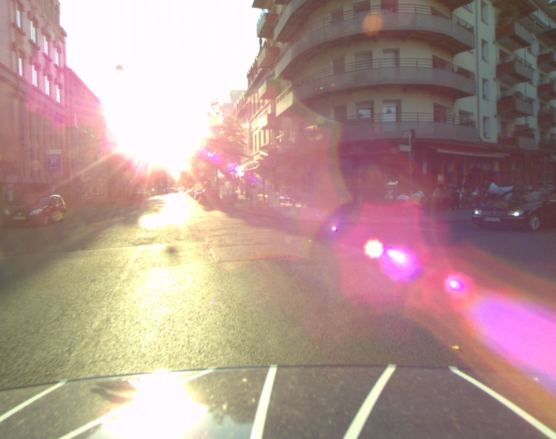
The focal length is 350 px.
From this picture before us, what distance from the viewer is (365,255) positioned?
27.1ft

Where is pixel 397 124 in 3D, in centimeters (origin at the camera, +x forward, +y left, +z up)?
(1780, -615, 493)

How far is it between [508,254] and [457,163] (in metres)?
16.4

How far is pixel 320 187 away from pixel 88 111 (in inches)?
1259

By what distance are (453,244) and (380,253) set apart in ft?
8.76

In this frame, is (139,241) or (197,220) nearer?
(139,241)

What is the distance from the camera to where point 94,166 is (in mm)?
41687

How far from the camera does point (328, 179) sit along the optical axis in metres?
21.1

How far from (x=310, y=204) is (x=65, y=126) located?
976 inches

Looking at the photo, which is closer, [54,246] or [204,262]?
[204,262]

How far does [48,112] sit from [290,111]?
1962cm

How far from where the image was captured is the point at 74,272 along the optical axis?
6.97 meters

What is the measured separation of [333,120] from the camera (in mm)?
20488

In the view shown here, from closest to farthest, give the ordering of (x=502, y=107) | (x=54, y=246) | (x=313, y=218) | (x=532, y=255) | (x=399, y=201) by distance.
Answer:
(x=532, y=255)
(x=54, y=246)
(x=399, y=201)
(x=313, y=218)
(x=502, y=107)

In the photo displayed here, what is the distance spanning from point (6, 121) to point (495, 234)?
26694 millimetres

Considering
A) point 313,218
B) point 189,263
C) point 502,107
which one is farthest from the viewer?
point 502,107

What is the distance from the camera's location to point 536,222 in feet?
35.8

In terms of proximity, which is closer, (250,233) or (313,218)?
(250,233)

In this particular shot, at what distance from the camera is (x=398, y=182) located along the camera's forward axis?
19.6 meters

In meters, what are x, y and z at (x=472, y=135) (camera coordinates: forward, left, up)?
(20.21, -11.31, 4.92)

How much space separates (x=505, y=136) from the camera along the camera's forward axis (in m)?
28.8

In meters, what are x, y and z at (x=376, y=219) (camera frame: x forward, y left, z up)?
(16.37, -4.55, 0.05)

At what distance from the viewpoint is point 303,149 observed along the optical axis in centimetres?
2110
